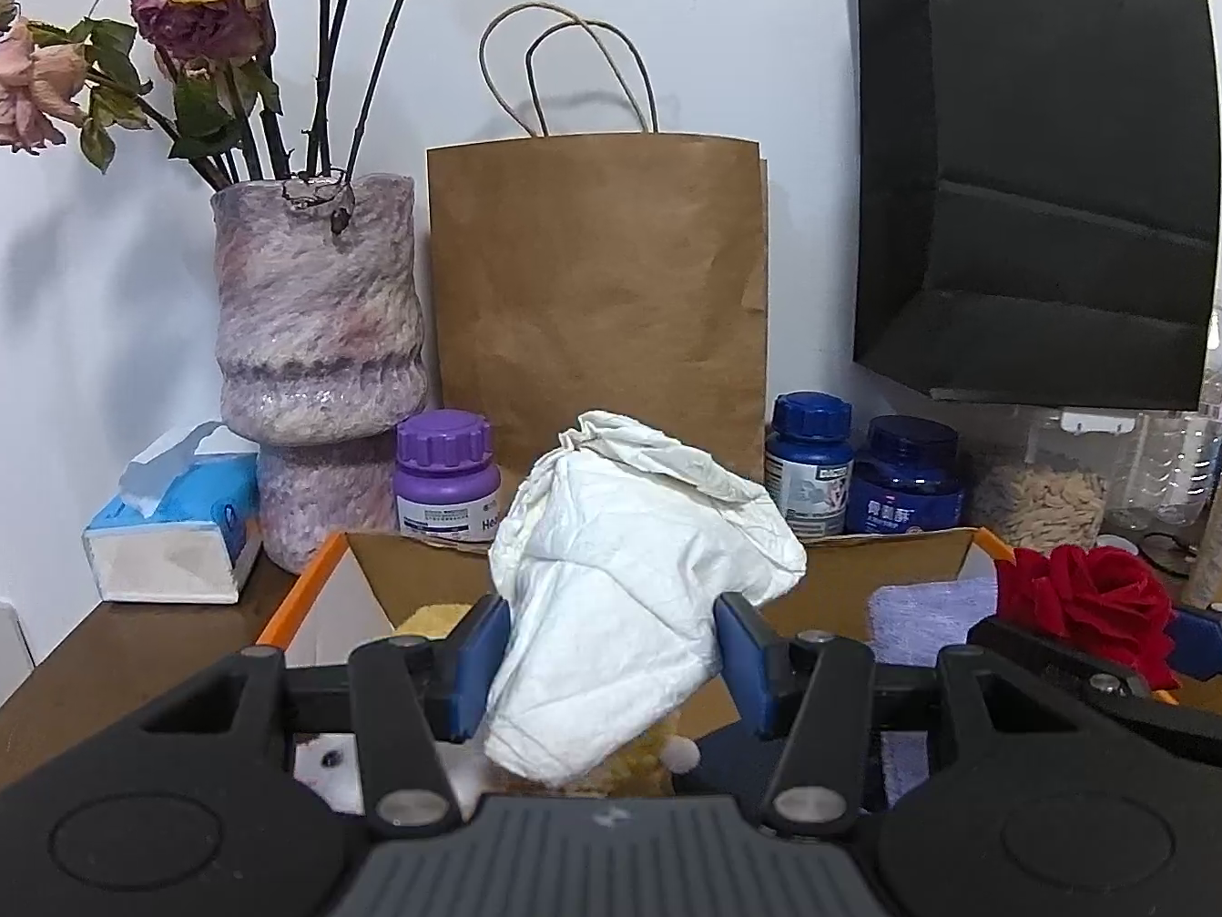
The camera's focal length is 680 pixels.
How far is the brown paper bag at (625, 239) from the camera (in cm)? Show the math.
Actual size ≈ 20.2 cm
Edges: (432, 235), (766, 242)
Size in pixels = √((766 − 432)² + (242 − 235)²) = 334 px
Depth = focal length × actual size / size in pixels = 680 × 20.2 / 334 = 41.1 cm
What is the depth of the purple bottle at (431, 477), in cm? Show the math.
Actual size ≈ 5.9 cm
Edges: (393, 476), (500, 480)
Size in pixels = √((500 − 393)² + (480 − 476)²) = 107 px
Depth = focal length × actual size / size in pixels = 680 × 5.9 / 107 = 37.5 cm
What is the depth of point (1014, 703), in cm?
7.9
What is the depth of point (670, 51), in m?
0.400
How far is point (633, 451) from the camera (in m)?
0.168
